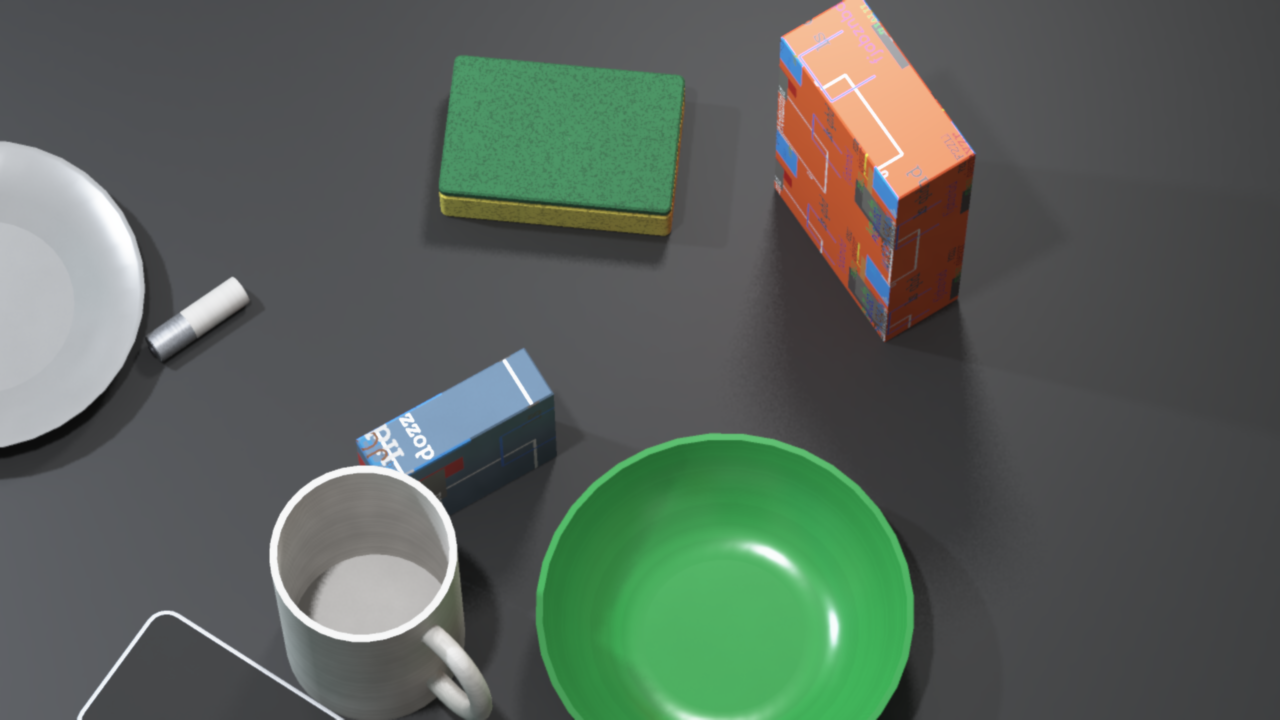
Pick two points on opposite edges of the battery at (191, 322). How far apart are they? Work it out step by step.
True size ≈ 5.2 cm
Edge pixels: (150, 351), (242, 288)
Apparent size = √((242 - 150)² + (351 - 288)²) = 112 px
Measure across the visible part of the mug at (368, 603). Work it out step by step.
True size ≈ 8.2 cm
Edge pixels: (281, 623), (459, 583)
Apparent size = √((459 - 281)² + (623 - 583)²) = 182 px
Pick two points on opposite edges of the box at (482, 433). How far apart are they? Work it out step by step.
True size ≈ 7.5 cm
Edge pixels: (407, 475), (553, 395)
Apparent size = √((553 - 407)² + (475 - 395)²) = 166 px
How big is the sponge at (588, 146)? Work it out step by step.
True size ≈ 10.9 cm
Edge pixels: (445, 134), (678, 155)
Apparent size = √((678 - 445)² + (155 - 134)²) = 234 px
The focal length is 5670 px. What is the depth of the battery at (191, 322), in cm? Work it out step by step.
Depth = focal length · true size / apparent size = 5670 · 5.2 / 112 = 263.2 cm
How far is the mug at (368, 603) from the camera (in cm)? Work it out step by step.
Depth = focal length · true size / apparent size = 5670 · 8.2 / 182 = 255.5 cm
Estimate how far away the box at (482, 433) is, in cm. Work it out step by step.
Depth = focal length · true size / apparent size = 5670 · 7.5 / 166 = 256.2 cm
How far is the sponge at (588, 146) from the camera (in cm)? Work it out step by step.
Depth = focal length · true size / apparent size = 5670 · 10.9 / 234 = 264.1 cm
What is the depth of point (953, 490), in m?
2.60
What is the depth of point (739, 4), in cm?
269.5
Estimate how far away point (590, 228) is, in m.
2.65
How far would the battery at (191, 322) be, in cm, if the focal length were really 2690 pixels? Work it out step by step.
Depth = focal length · true size / apparent size = 2690 · 5.2 / 112 = 124.9 cm
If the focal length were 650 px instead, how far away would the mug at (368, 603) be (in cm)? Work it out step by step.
Depth = focal length · true size / apparent size = 650 · 8.2 / 182 = 29.3 cm
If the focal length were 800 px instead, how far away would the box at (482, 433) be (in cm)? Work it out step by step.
Depth = focal length · true size / apparent size = 800 · 7.5 / 166 = 36.1 cm
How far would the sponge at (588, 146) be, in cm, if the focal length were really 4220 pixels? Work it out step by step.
Depth = focal length · true size / apparent size = 4220 · 10.9 / 234 = 196.6 cm
